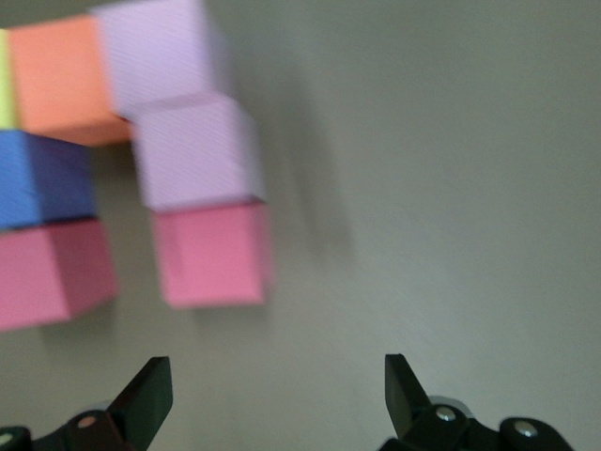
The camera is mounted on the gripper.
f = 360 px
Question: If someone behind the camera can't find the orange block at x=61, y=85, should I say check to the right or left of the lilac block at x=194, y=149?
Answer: left

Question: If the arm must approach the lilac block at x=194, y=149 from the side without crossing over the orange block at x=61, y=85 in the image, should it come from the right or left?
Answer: right

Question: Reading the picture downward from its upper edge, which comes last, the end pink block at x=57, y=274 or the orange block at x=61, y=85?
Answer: the end pink block

